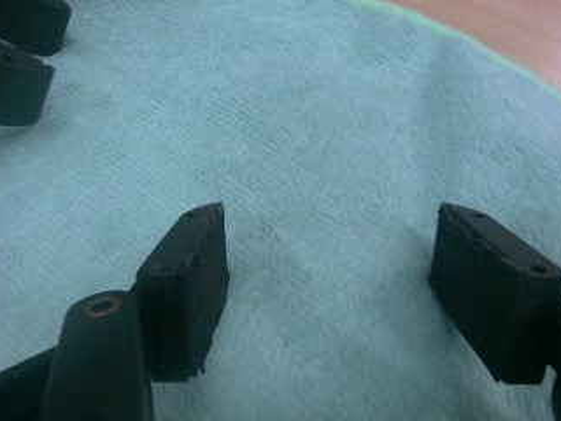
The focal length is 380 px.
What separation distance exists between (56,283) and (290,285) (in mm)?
66

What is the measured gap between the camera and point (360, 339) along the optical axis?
0.325 ft

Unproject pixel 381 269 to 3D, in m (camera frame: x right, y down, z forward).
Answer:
(0.029, 0.017, 0.108)

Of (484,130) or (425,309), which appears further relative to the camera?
(484,130)

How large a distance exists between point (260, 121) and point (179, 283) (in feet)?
0.275

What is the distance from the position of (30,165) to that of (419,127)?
133mm

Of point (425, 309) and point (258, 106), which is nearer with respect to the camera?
point (425, 309)

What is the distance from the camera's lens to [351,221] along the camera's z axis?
11.5 cm

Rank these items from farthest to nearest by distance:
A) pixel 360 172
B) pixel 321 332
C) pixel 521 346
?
1. pixel 360 172
2. pixel 321 332
3. pixel 521 346

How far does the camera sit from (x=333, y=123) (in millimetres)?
133

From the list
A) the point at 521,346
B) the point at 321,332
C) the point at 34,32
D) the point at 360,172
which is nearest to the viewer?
the point at 521,346

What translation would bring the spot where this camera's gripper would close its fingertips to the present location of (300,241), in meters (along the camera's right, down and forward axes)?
(-0.008, 0.001, 0.001)

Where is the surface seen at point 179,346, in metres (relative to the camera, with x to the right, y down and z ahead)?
(-0.017, 0.023, 0.066)

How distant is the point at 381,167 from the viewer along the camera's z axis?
4.87 inches

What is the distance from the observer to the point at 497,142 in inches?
4.98

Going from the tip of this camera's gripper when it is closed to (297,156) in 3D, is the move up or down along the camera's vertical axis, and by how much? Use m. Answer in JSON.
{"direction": "up", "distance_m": 0.026}

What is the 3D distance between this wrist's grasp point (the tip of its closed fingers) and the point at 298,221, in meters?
0.010

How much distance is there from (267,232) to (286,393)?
44 mm

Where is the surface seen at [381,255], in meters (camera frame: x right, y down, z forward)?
(0.029, 0.013, 0.110)

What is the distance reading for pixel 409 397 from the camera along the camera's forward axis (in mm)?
92

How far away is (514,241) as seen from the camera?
0.238ft

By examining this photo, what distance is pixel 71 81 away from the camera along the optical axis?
0.148m

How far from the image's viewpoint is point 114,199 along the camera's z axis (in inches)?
4.83

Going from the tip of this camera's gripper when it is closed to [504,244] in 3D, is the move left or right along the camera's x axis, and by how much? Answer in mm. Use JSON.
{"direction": "right", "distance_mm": 30}

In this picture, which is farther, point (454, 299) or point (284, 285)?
point (284, 285)

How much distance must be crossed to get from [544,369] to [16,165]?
0.514ft

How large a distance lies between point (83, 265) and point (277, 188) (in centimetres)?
6.2
